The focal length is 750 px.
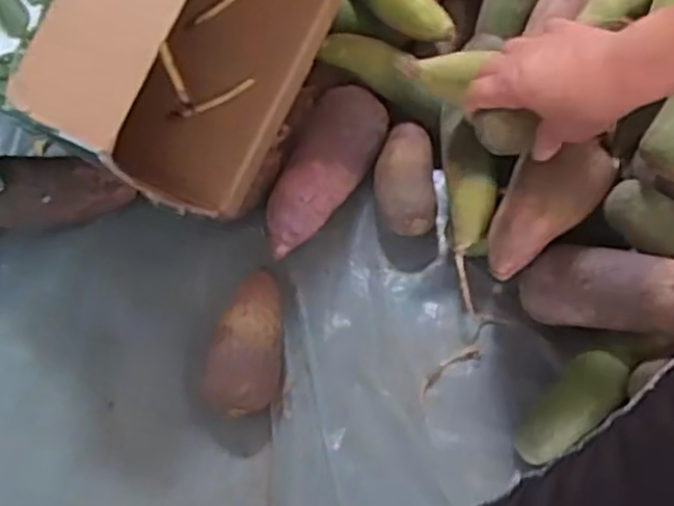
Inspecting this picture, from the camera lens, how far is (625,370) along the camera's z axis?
2.079 ft

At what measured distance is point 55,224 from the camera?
749 millimetres

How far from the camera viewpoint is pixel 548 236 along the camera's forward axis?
643 millimetres

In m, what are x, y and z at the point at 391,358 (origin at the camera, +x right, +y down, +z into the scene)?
(0.051, 0.099, 0.701)

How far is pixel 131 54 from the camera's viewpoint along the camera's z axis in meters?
0.540

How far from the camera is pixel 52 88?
0.536 meters

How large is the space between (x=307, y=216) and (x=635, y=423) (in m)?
0.447

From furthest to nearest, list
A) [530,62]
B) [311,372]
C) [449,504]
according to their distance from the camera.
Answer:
[311,372]
[449,504]
[530,62]

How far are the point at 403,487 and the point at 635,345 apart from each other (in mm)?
238

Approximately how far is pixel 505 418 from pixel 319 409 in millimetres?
168

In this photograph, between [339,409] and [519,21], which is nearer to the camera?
[339,409]

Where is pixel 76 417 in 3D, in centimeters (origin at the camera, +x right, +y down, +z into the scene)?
(-24.0, 15.1, 70.0)

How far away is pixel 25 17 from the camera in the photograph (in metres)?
0.607

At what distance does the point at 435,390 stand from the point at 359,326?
9.3 cm

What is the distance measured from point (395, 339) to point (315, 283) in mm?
98

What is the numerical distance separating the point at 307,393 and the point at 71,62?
0.343 metres

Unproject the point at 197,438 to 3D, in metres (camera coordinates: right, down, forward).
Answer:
(-0.125, 0.167, 0.681)

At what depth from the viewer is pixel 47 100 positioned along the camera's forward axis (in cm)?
53.4

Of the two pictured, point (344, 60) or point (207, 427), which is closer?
point (207, 427)

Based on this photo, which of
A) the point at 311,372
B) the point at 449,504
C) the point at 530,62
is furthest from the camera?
the point at 311,372

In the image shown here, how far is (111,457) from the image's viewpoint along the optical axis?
0.676 metres

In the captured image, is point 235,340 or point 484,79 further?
point 235,340

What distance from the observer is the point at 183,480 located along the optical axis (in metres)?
0.662
